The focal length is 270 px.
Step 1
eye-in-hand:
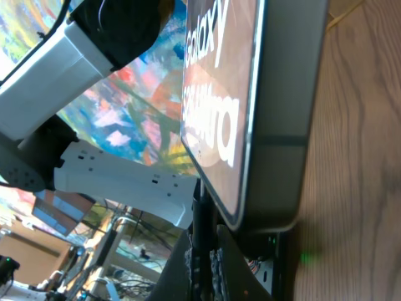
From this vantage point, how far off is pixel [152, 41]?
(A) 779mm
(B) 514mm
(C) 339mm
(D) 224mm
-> (D) 224mm
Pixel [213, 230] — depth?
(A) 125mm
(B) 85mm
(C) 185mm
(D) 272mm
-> (B) 85mm
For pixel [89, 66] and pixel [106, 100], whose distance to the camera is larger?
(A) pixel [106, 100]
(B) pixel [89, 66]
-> (A) pixel [106, 100]
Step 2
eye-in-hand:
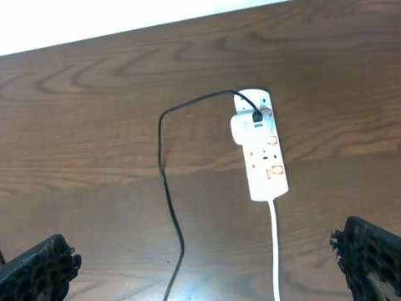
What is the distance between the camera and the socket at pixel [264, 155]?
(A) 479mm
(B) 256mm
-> (A) 479mm
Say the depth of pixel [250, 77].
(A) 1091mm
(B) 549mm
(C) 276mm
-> (B) 549mm
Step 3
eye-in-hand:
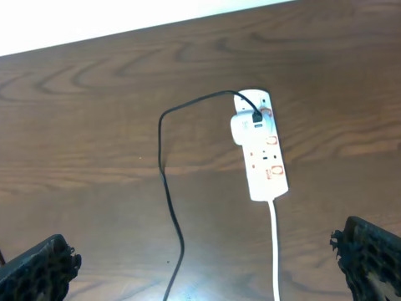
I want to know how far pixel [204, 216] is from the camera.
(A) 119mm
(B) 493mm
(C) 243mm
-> (B) 493mm
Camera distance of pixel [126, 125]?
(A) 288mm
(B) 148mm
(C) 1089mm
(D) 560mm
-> (D) 560mm
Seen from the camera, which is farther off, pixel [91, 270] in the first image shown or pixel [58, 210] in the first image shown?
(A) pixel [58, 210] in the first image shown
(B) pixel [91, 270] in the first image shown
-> (A) pixel [58, 210] in the first image shown
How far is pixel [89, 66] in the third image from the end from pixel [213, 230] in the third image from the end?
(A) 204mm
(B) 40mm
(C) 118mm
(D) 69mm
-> (A) 204mm
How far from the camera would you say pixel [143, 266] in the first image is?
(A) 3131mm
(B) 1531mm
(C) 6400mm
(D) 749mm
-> (B) 1531mm
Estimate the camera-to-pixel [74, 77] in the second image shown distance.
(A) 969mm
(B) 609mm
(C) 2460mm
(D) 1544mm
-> (B) 609mm
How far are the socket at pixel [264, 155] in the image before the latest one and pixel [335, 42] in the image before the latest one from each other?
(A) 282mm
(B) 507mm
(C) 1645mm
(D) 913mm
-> (A) 282mm
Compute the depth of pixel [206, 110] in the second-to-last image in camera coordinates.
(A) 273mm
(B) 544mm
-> (B) 544mm
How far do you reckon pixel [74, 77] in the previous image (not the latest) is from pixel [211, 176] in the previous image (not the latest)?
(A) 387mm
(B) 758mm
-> (A) 387mm
